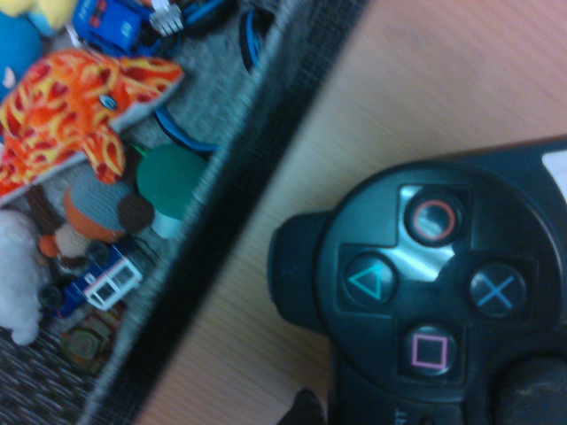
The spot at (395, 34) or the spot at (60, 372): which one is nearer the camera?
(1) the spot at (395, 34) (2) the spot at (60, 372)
1
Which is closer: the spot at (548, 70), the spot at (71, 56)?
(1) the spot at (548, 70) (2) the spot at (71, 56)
1
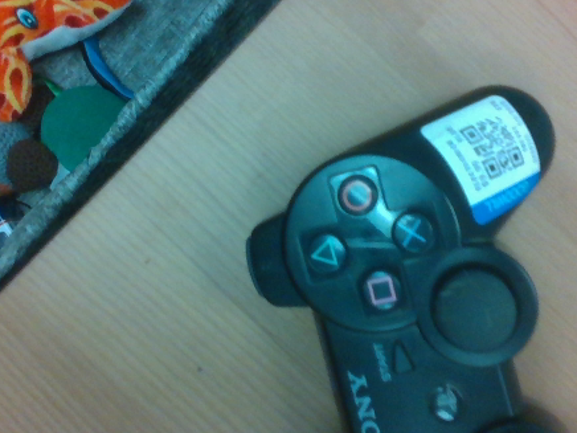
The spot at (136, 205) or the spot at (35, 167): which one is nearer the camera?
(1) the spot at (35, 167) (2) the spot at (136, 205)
2
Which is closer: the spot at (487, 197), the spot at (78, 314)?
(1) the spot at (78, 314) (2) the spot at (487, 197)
2
